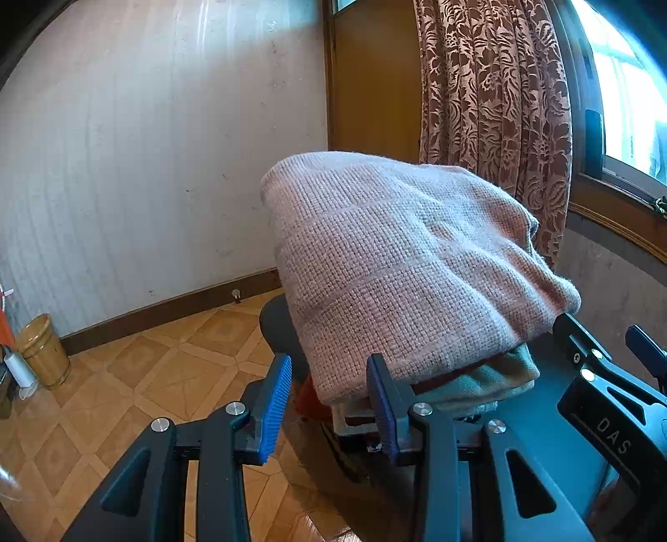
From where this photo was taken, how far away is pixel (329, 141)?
I'd estimate 131.4 cm.
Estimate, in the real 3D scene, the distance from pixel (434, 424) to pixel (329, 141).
About 153.1 cm, straight-line.
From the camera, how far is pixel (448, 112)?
It's roughly 60.9 cm from the lens.
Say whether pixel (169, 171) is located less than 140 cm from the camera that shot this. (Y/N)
Y.
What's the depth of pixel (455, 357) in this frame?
Approximately 13.3 cm.
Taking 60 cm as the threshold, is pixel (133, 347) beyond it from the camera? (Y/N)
Y.
